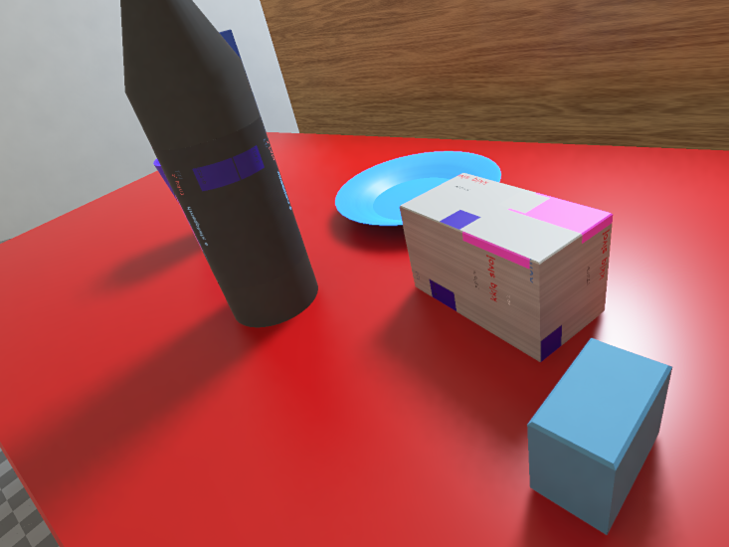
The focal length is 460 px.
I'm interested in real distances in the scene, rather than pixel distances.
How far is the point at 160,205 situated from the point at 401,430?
0.55 metres

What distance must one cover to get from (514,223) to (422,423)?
0.426 ft

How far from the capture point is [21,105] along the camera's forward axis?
2.28 m

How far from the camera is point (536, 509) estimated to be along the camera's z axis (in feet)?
0.68

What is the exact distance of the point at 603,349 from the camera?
0.695 feet

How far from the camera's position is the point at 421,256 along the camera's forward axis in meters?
0.34

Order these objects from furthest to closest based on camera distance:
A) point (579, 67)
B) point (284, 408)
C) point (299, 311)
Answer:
point (579, 67)
point (299, 311)
point (284, 408)

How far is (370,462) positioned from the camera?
24.8 centimetres

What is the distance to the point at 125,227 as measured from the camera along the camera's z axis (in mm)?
626

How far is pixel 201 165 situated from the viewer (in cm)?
29.4

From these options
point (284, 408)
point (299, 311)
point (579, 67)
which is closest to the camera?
point (284, 408)

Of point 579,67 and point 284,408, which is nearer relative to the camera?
point 284,408

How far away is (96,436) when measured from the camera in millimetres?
311

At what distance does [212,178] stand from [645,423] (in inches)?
10.72

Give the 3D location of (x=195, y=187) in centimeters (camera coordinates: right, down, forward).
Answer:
(-11.1, -5.7, 30.4)

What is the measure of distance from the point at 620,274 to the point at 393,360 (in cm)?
17.5

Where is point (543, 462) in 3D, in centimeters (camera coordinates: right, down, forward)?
(7.7, 8.2, 19.7)

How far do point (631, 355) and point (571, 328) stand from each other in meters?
0.08

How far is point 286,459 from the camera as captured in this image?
261 mm

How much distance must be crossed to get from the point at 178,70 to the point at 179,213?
387mm

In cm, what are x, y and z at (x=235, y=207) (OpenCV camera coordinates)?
(-8.8, -4.5, 31.3)

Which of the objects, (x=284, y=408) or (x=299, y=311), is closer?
(x=284, y=408)
